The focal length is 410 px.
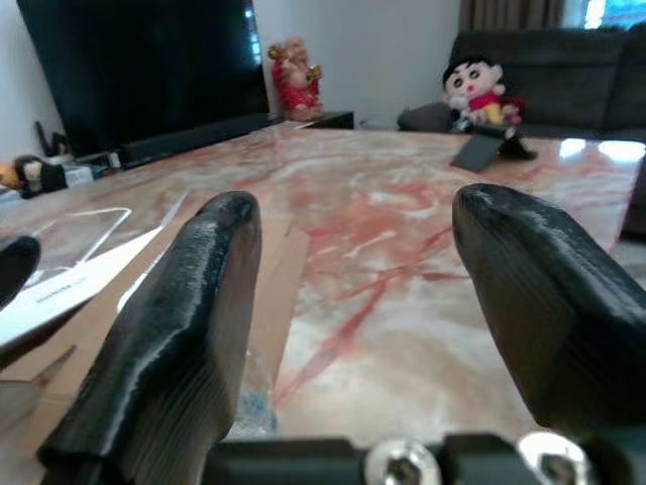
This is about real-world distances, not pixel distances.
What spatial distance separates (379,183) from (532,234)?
540 millimetres

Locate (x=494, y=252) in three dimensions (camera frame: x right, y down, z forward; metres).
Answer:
(0.032, 0.003, 0.076)

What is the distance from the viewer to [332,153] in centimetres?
79.9

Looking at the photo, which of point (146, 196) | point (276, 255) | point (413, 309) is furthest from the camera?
point (146, 196)

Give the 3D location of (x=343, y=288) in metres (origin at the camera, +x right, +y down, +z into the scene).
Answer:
(0.020, 0.044, 0.352)

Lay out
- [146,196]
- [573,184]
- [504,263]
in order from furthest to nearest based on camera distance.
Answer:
1. [146,196]
2. [573,184]
3. [504,263]

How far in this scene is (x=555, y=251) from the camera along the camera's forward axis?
0.062m

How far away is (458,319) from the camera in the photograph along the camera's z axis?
297mm

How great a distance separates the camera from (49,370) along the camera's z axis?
0.247 m

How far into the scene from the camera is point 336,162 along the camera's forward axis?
733mm

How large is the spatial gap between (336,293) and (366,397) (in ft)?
0.374

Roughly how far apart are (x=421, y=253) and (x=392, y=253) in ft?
0.091

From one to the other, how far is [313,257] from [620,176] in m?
0.415

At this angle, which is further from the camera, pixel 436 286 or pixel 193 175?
pixel 193 175

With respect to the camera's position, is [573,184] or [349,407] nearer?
[349,407]

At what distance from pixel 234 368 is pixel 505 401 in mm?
210

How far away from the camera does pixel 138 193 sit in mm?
691

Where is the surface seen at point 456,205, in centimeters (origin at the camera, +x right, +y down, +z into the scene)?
(3.2, -0.7, 9.8)

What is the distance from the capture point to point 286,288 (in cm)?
35.0

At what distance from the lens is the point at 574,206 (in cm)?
45.2

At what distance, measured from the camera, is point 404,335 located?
288 millimetres

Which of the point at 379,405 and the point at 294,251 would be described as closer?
the point at 379,405

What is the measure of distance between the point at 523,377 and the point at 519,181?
0.537 m
